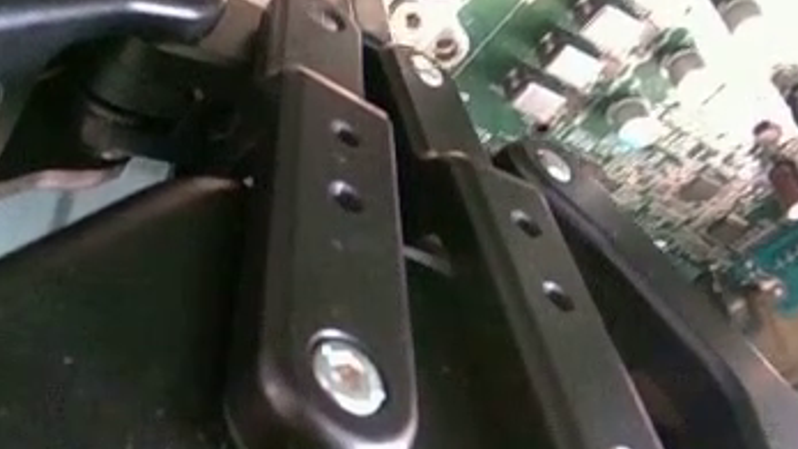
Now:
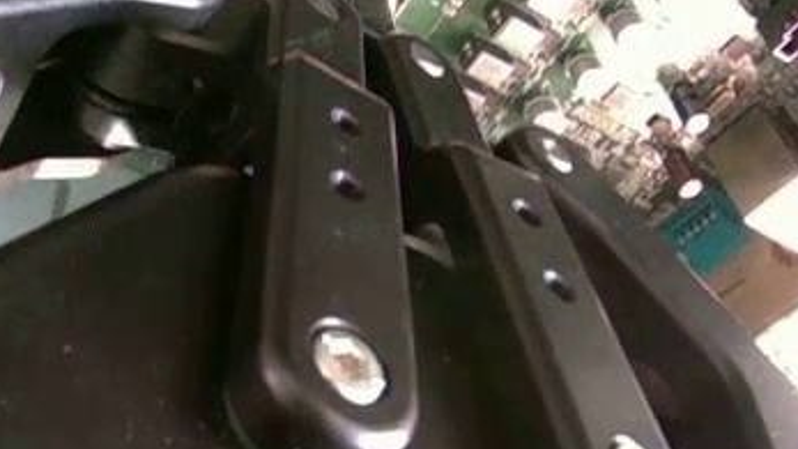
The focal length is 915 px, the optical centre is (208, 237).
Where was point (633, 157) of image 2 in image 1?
[732, 169]
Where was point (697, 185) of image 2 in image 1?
out of view
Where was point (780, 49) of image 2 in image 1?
out of view
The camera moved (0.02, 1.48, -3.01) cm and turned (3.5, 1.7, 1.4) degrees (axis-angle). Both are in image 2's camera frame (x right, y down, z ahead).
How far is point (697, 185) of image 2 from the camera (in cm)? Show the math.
Same point in image 1: out of view, so can't triangulate
Estimated depth ~ 22.8 cm
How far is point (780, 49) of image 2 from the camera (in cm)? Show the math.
Same point in image 1: out of view, so can't triangulate
Estimated depth ~ 20.3 cm
